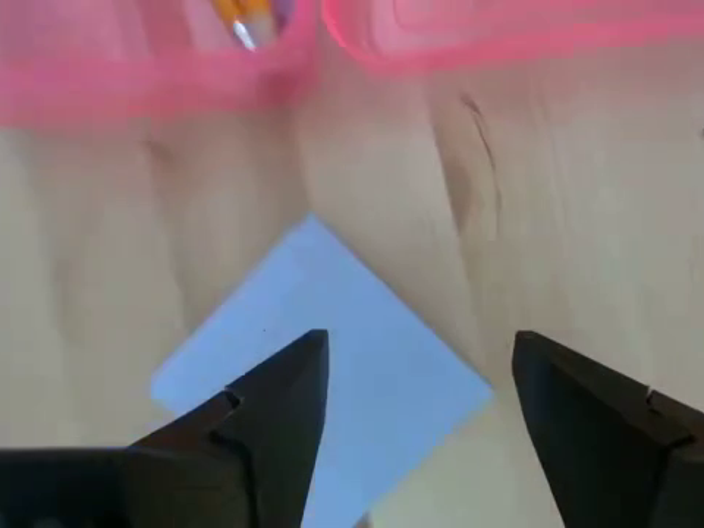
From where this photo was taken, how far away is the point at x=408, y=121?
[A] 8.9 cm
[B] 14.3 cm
B
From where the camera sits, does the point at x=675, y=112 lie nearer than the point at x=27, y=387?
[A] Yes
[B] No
A
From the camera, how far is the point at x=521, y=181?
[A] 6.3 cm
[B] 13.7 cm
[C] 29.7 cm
B
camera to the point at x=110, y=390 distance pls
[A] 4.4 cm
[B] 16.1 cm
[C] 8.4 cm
B
